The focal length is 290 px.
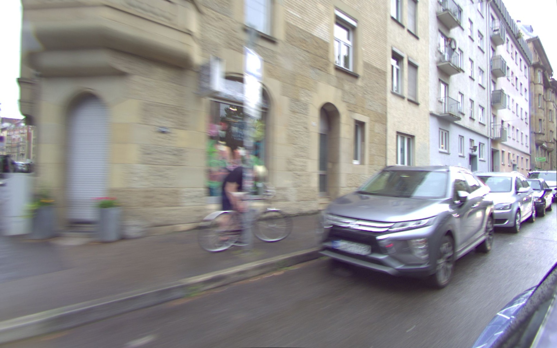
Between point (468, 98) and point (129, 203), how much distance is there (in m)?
21.6

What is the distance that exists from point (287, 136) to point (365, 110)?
4.28 metres

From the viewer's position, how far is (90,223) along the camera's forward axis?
18.3 ft

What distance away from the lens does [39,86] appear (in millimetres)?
5831

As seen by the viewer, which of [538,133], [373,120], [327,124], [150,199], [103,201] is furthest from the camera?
[538,133]

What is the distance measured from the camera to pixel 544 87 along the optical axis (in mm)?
38631

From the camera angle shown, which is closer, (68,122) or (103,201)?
(103,201)

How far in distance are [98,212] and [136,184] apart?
31.3 inches

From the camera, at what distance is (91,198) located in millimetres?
5926

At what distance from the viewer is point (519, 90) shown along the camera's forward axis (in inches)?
1201

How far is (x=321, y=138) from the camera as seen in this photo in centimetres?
1034

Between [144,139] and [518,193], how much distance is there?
31.0 feet

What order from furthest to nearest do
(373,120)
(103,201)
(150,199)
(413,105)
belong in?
(413,105)
(373,120)
(150,199)
(103,201)

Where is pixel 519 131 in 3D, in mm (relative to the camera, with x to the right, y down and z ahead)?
(25725, -3975, 30292)

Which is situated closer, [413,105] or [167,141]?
[167,141]

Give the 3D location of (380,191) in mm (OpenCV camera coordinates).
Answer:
(1748, 339, 4782)

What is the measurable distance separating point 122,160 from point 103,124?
39.2 inches

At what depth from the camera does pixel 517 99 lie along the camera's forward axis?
29.8 metres

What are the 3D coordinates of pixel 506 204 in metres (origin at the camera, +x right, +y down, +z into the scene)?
(6.07, 0.86, 7.54)

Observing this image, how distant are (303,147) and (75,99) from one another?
19.0 feet

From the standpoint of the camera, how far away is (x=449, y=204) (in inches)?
159

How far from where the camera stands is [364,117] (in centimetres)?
1102

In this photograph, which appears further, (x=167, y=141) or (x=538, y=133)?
(x=538, y=133)
